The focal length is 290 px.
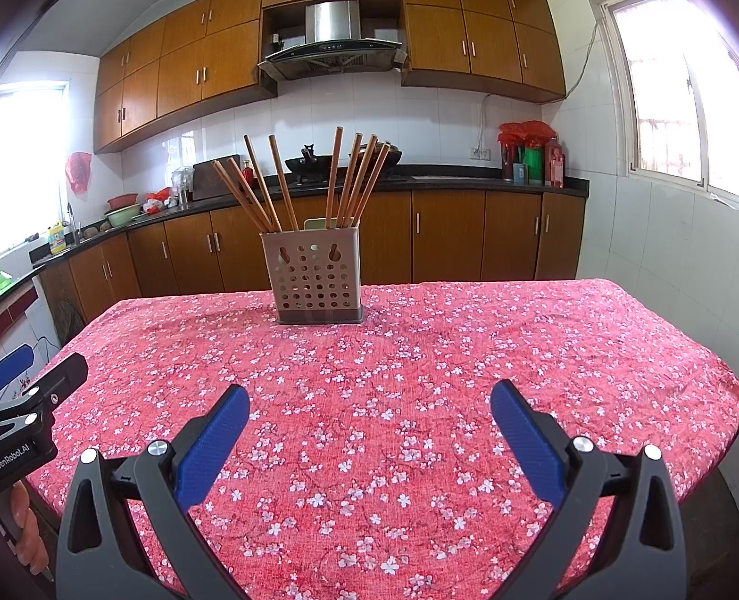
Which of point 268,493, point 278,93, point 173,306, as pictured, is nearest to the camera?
point 268,493

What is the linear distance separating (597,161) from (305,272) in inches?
74.07

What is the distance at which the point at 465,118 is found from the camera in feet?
5.67

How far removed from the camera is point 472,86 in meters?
1.51

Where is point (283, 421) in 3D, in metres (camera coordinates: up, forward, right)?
(-0.117, 0.254, -0.083)

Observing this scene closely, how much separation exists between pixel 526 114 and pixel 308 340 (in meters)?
2.36

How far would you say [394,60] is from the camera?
1400mm

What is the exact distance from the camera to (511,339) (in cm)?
36.3

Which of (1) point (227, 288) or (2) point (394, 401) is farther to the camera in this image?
(1) point (227, 288)

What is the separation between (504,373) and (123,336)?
61.0 cm

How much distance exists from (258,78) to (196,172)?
0.90 meters

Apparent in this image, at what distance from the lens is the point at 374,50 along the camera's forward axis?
4.002ft

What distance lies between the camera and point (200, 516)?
0.496 ft

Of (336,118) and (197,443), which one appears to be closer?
(197,443)

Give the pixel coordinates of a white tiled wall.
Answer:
(653, 231)

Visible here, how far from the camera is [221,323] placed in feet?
1.43

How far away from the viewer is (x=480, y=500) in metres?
0.17

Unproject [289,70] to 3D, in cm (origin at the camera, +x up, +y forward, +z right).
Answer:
(148.7, 139.8, -51.8)
